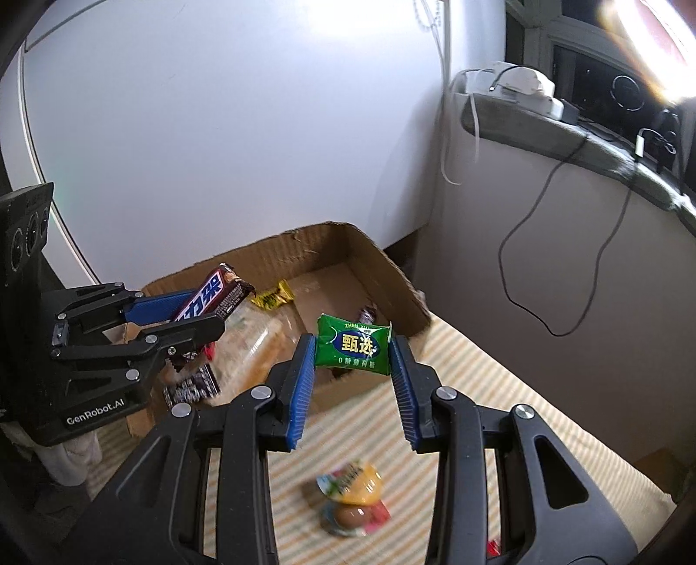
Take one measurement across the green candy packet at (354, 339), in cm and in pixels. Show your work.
True size ≈ 2.2 cm
Edge pixels: (350, 369), (357, 322)
Size in the image = √((357 - 350)² + (369 - 322)²) = 48 px
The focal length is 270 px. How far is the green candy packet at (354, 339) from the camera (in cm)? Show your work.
Depth = focal length × true size / size in the image = 270 × 2.2 / 48 = 12.4 cm
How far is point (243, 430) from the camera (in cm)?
6.0
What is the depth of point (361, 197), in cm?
43.2
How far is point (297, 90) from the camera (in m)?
0.26
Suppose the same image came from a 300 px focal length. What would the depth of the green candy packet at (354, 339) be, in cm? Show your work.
Depth = focal length × true size / size in the image = 300 × 2.2 / 48 = 13.8 cm
